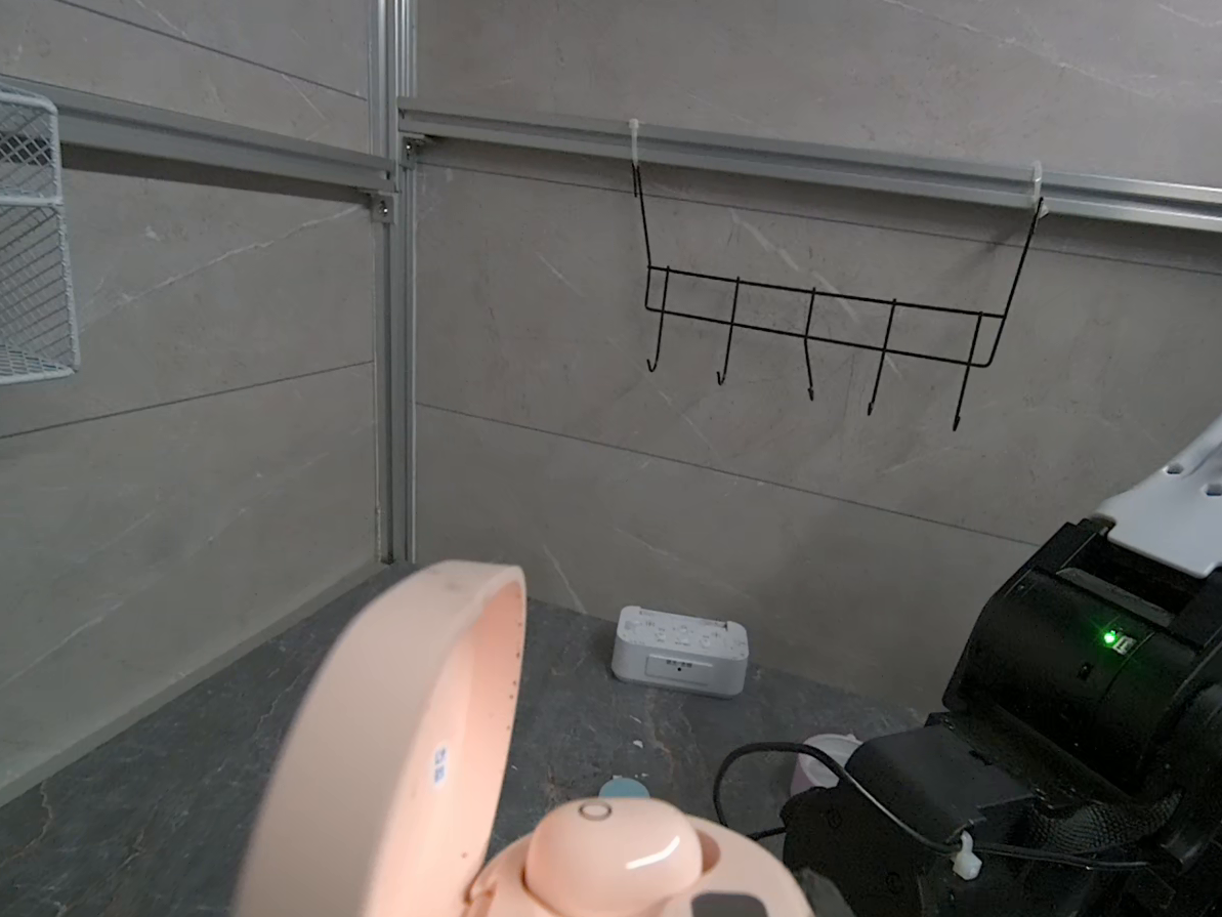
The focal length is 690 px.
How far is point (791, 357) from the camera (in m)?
0.724
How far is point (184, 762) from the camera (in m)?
0.530
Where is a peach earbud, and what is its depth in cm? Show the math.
Position in the image: (616, 851)
Endpoints: (525, 864), (701, 854)
Apparent span = √((701 - 525)² + (864 - 854)²) = 176 px
Real span ≈ 2.1 cm
Depth = focal length · real span / apparent span = 690 · 2.1 / 176 = 8.2 cm
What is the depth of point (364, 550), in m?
0.878
